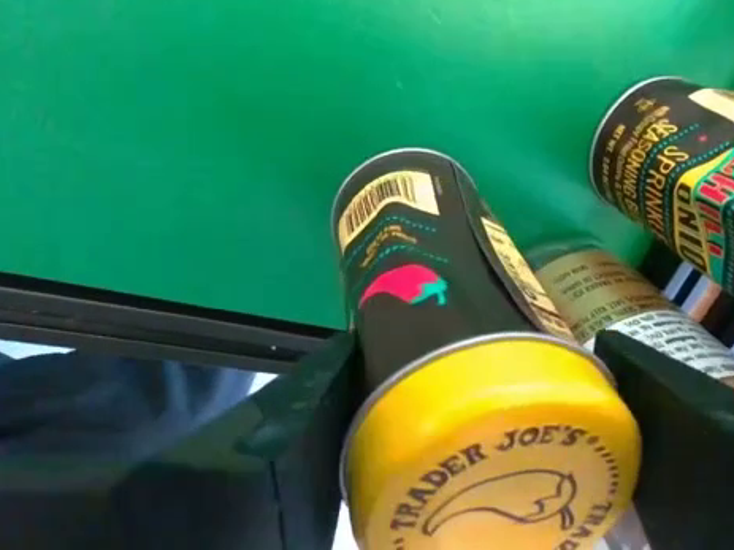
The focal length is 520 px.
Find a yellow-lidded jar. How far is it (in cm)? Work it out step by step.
Pixel: (492, 455)
Opposite edges: (347, 443), (637, 439)
Size in pixels = √((637 - 347)² + (443 - 439)²) = 290 px
Actual size ≈ 4.6 cm
Depth = focal length · actual size / size in pixels = 520 · 4.6 / 290 = 8.2 cm
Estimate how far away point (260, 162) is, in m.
0.158
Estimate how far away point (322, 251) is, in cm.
17.8
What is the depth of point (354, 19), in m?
0.144
